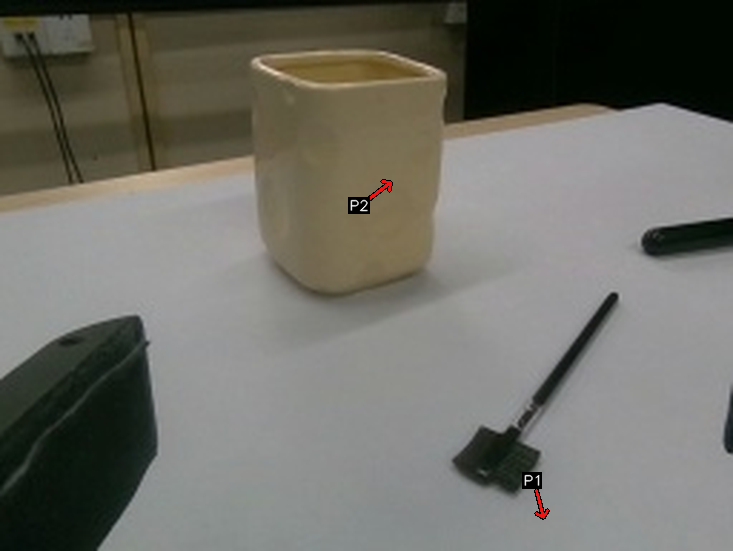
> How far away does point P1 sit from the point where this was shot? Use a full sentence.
Judging by eye, point P1 is 206 millimetres from the camera.
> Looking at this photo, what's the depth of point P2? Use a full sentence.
The distance between the lens and point P2 is 305 millimetres.
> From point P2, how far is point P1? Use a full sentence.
A string stretched from point P2 to point P1 would measure 168 millimetres.
